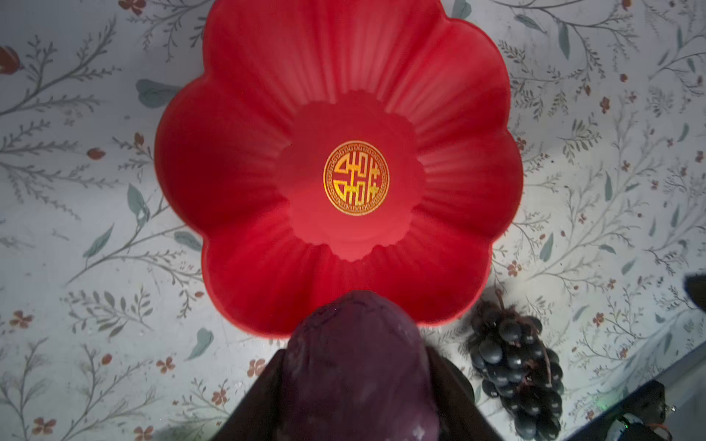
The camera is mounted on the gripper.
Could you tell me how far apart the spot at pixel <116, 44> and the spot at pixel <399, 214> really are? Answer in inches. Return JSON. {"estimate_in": 9.3}
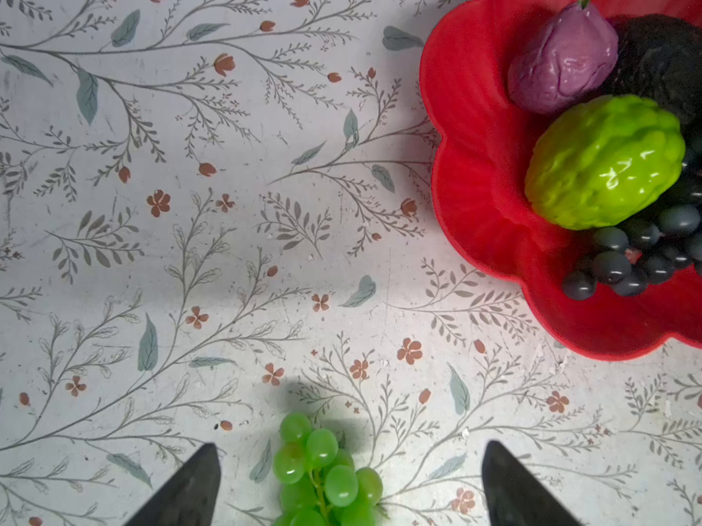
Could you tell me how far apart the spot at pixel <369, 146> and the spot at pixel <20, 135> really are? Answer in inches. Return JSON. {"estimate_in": 9.6}
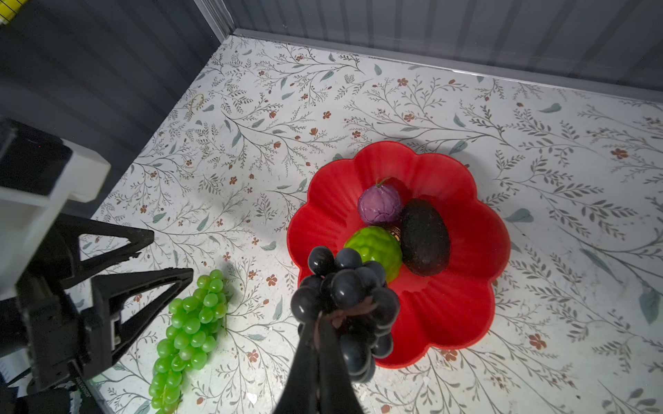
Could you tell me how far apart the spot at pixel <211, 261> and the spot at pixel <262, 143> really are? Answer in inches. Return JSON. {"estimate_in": 8.8}
